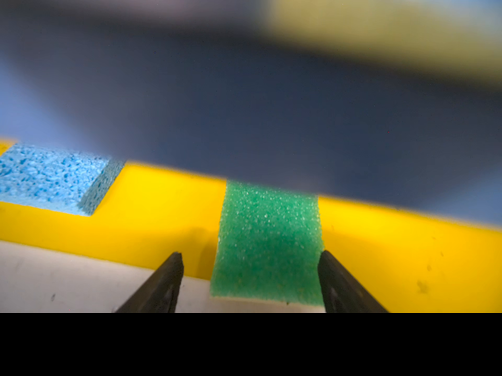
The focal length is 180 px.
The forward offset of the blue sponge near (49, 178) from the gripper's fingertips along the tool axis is four centimetres.
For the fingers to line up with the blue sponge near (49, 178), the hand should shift fourteen centimetres left.
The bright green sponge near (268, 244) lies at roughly ten centimetres from the camera.
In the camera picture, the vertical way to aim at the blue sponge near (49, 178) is up.
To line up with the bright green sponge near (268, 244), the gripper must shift right.
